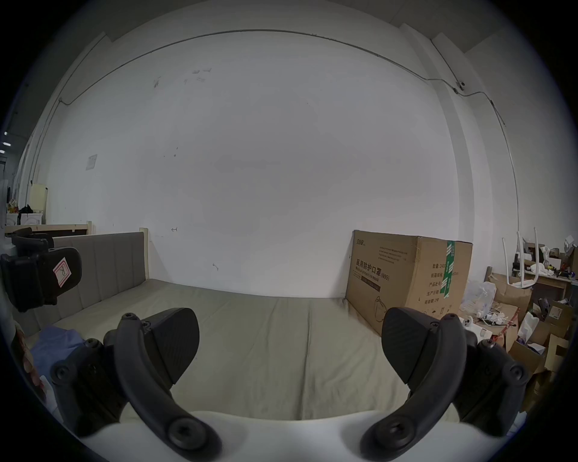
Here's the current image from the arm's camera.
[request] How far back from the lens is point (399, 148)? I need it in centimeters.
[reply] 113.1 cm.
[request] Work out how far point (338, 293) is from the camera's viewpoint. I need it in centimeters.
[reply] 115.4 cm.
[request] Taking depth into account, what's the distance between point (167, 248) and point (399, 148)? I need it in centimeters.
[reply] 197.4 cm.
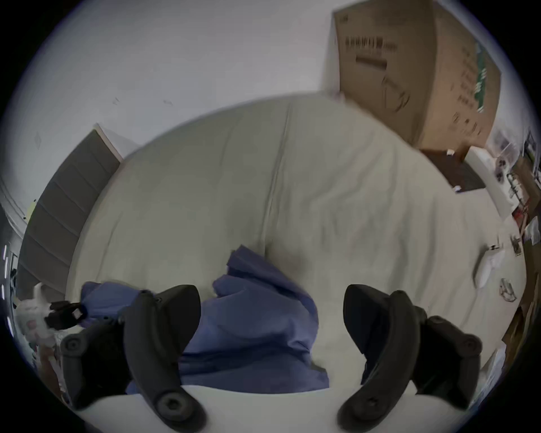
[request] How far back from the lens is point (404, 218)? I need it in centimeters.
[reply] 19.4 cm.
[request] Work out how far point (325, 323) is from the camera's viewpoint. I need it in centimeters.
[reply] 15.1 cm.
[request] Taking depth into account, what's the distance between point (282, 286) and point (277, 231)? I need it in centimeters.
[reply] 8.7 cm.
